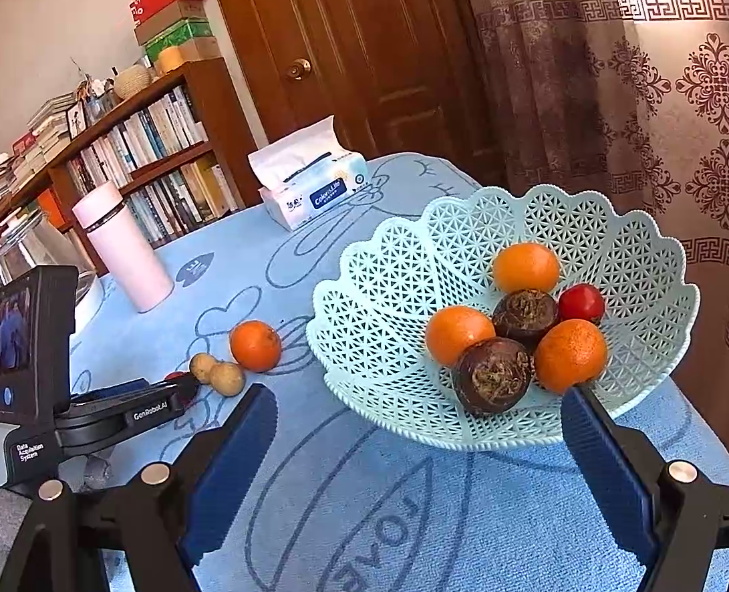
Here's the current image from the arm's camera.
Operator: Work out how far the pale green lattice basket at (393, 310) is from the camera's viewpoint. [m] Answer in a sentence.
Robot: I'd say 0.275 m.
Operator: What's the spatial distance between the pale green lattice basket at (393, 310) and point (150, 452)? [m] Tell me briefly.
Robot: Around 0.216 m, point to point.
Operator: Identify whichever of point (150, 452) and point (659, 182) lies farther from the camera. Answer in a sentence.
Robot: Point (659, 182) is the farther one.
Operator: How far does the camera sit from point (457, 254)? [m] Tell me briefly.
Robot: Maybe 0.298 m.
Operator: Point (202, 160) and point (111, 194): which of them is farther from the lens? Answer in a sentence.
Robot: Point (202, 160) is more distant.
